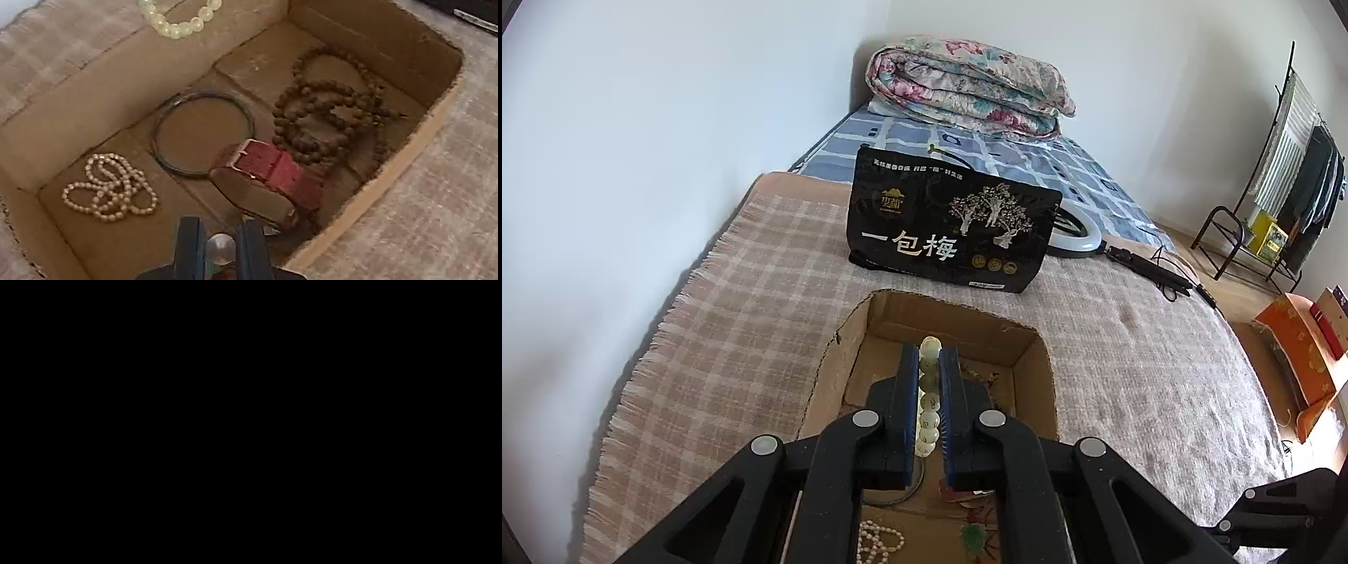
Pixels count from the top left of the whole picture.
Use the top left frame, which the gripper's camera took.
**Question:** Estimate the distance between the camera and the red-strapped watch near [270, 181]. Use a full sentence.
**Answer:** Measured from the camera, the red-strapped watch near [270, 181] is 226 millimetres away.

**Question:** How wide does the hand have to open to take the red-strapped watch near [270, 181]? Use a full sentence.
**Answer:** A gripper closing on the red-strapped watch near [270, 181] needs an opening of about 52 millimetres.

